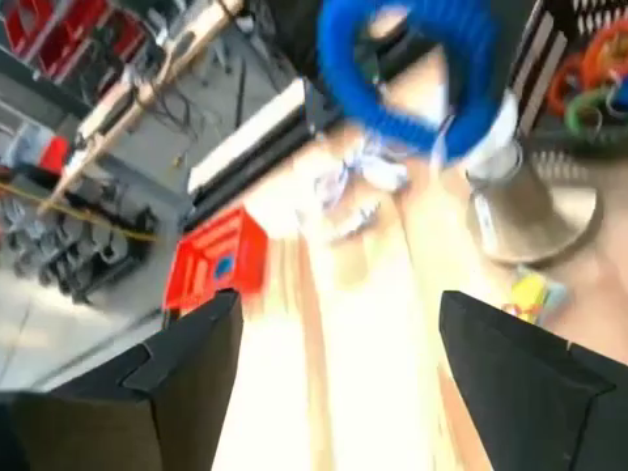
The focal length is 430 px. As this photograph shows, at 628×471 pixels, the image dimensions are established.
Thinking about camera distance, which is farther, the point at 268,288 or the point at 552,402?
the point at 268,288

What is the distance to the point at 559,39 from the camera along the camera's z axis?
38.2cm

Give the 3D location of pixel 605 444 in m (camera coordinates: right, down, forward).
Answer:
(0.039, 0.028, 0.056)

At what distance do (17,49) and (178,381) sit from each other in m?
5.589

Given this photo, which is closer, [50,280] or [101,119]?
[101,119]

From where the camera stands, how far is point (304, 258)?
1.688 feet

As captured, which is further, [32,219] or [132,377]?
[32,219]

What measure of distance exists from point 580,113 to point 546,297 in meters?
0.151

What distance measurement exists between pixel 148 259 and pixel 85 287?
2.202 feet

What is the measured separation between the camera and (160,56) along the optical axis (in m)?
1.983

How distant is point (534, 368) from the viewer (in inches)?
2.75

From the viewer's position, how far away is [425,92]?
1.649 feet

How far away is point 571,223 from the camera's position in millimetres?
306

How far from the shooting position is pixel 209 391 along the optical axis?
0.081 meters

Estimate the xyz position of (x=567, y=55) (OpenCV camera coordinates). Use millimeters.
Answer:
(228, -162, 384)

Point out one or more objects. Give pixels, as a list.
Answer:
- black mesh basket [610,72]

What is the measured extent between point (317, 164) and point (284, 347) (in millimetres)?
257

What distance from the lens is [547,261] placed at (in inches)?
12.21
